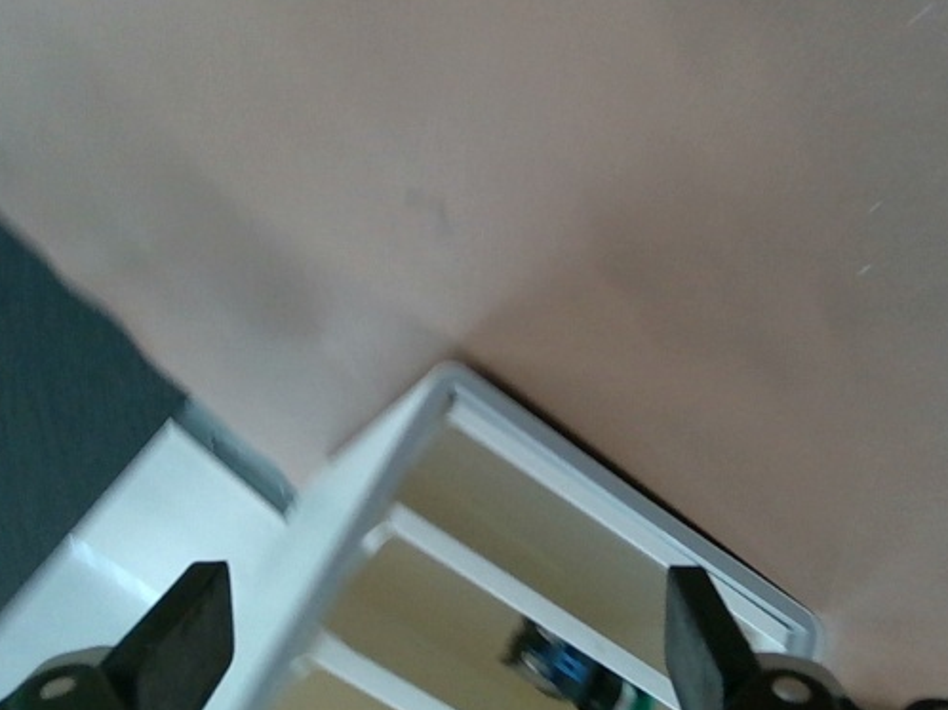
Relative to the hand, does the button at (581, 690) fall on the left or right? -> That's right.
How far must you still advance to be level with the button at (581, 690)? I need it in inches. -> It's 8.4in.
